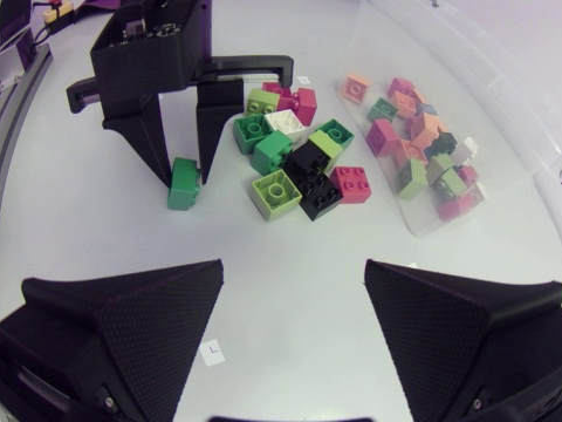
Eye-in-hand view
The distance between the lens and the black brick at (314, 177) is 23.7 cm.
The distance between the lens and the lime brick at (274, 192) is 23.0 cm.
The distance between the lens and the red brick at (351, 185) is 24.3 cm.
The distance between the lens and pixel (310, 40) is 40.9 cm.
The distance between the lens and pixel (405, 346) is 6.7 cm.
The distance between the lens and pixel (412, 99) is 21.0 cm.
